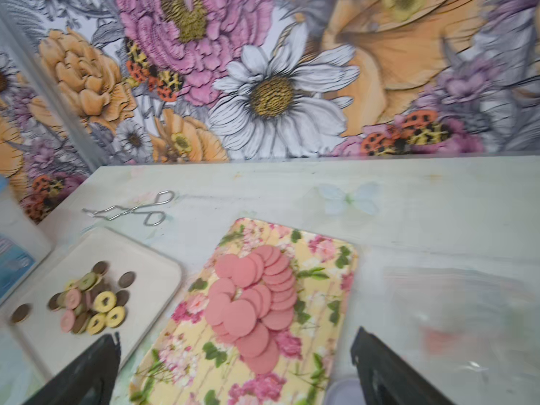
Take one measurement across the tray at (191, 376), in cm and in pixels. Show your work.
Actual size ≈ 21.9 cm
Edges: (175, 310), (335, 349)
Size in the image = sqrt((335 - 175)^2 + (349 - 310)^2) = 165 px
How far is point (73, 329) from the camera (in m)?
0.386
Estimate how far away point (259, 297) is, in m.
0.328
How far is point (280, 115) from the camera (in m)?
0.552
